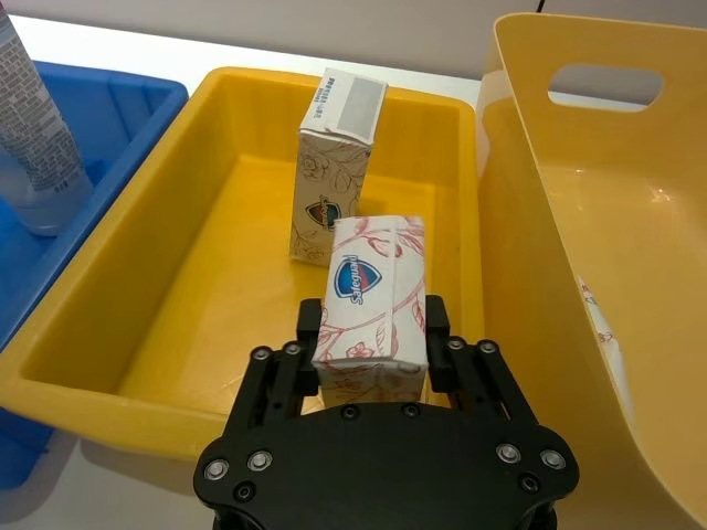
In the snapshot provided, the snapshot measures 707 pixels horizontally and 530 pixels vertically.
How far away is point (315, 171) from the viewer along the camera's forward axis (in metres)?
0.217

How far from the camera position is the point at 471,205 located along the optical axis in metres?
0.234

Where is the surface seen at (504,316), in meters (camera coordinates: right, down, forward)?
(0.068, 0.024, 0.198)

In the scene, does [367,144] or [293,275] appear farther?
[293,275]

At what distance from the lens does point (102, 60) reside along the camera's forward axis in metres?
0.421

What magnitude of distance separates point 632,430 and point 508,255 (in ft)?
0.326

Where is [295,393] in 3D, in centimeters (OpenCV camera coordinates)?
(-1.9, 4.1, 13.6)

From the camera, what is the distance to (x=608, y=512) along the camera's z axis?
0.123 meters

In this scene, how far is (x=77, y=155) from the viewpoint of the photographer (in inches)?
10.03

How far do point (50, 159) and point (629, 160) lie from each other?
16.06 inches

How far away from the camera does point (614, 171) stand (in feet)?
1.174

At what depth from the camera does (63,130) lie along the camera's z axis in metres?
0.237

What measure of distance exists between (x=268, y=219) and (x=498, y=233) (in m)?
0.161

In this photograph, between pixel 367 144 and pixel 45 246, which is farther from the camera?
pixel 45 246

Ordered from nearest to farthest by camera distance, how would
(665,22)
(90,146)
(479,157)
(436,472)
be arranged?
(436,472), (479,157), (90,146), (665,22)

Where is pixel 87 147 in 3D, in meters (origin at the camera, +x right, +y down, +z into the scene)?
(-0.193, -0.084, 0.310)

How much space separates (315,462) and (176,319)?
0.174 m

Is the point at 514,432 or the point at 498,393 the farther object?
the point at 498,393

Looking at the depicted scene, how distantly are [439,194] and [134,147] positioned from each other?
205mm

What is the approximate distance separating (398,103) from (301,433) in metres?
0.237

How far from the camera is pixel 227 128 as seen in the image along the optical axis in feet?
1.021

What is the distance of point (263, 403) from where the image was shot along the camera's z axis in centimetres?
13.4

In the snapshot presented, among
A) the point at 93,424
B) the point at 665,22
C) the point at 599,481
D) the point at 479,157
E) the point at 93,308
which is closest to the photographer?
the point at 599,481
